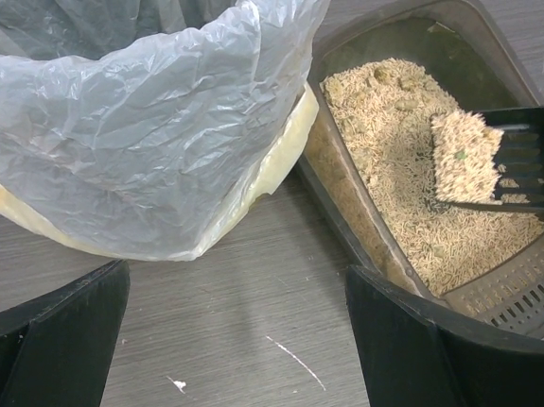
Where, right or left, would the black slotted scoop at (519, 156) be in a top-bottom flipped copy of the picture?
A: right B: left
A

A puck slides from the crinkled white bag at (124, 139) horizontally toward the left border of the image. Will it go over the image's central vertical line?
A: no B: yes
A

